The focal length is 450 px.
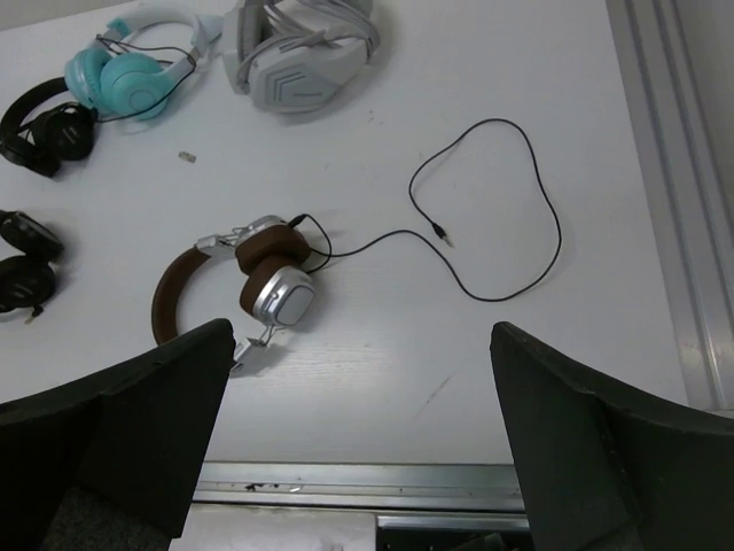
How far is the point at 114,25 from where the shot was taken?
0.67 meters

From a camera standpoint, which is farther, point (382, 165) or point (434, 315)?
point (382, 165)

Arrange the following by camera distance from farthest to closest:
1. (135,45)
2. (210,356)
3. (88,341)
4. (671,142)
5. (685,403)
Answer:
(135,45) → (88,341) → (671,142) → (685,403) → (210,356)

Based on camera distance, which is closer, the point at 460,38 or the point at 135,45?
the point at 460,38

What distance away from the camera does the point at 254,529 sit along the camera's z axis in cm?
45.2

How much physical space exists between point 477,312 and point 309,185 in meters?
0.26

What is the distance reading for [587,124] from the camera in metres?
0.50

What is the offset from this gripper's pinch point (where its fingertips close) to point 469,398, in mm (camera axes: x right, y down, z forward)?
(98, 106, 297)

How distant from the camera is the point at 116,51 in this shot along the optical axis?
66.1cm

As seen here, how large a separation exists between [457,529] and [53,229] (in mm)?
645

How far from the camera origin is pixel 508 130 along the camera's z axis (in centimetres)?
51.8

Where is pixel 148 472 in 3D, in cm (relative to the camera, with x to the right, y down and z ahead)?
(-4.9, 4.3, 9.6)

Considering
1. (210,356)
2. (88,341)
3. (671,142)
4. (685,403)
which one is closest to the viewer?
(210,356)

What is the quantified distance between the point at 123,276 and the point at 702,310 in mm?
658

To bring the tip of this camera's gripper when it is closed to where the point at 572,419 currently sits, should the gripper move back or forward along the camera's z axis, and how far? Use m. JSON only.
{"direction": "back", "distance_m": 0.062}

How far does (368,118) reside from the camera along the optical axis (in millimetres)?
563

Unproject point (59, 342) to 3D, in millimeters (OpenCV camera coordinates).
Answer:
(-408, 90, 571)

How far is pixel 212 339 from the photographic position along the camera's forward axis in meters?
0.13

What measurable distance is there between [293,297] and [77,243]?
0.36 m

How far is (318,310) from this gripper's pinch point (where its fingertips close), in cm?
36.3

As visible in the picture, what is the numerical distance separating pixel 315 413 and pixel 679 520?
0.44 metres

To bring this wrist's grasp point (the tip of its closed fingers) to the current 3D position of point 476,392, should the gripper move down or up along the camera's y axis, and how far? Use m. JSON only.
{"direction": "down", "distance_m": 0.100}

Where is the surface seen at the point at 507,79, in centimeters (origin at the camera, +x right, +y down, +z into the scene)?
(15.6, -23.1, 53.7)

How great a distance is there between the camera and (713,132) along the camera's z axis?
18.39 inches

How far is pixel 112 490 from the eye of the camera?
8.3 cm

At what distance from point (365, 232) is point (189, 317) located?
235mm

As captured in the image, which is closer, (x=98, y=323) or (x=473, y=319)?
(x=473, y=319)
